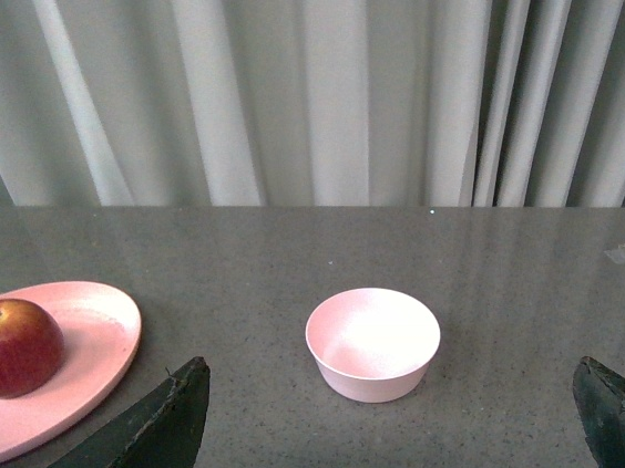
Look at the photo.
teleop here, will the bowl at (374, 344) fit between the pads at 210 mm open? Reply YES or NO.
YES
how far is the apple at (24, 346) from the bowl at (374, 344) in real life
Straight line: 31 cm.
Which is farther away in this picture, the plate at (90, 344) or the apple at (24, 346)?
The plate is further.
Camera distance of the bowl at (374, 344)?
I'd say 45 cm.
